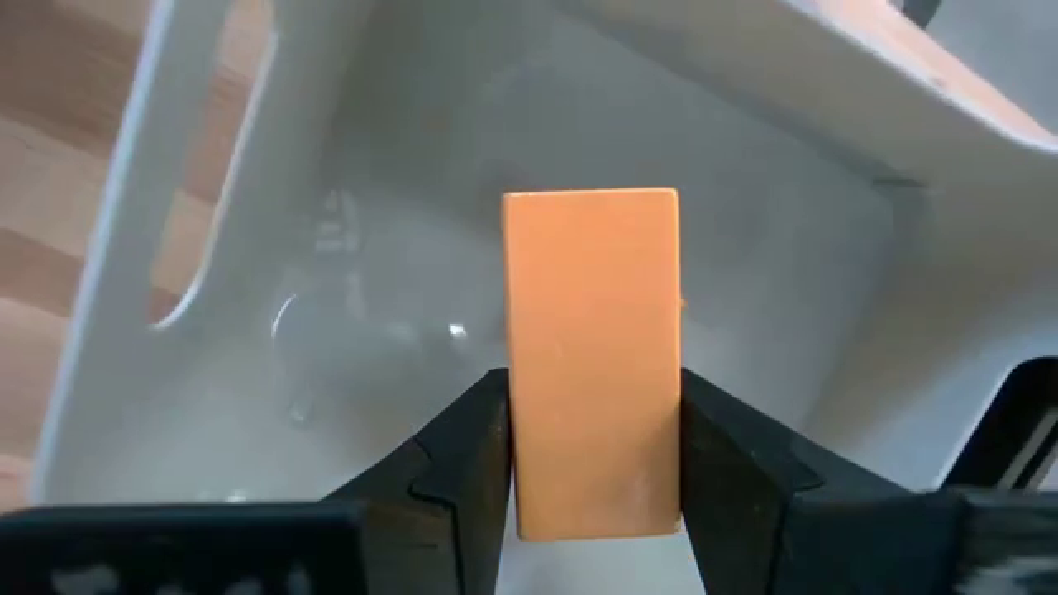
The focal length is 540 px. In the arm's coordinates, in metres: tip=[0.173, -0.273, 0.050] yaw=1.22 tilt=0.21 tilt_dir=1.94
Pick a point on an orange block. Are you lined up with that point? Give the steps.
Orange block: at (594, 357)
Where the gripper would land: (591, 390)
Gap right in the image ≈ -0.005 m
Gap up in the image ≈ 0.013 m
Image right, in the arm's axes = (cos(yaw), sin(yaw)) = (cos(1.22), sin(1.22)) = (0.344, 0.939)
Image up, in the arm's axes = (-sin(yaw), cos(yaw)) = (-0.939, 0.344)
Move = gap right * image right + gap up * image up = -0.005 * (0.344, 0.939) + 0.013 * (-0.939, 0.344) = (-0.014, 0.000) m
Goal = tip + move = (0.173, -0.273) + (-0.014, 0.000) = (0.159, -0.273) m
Length of the move = sqrt((-0.014)^2 + 0.000^2) = 0.014 m
Lined up (within 0.02 m)? 0.014 < 0.02, so yes
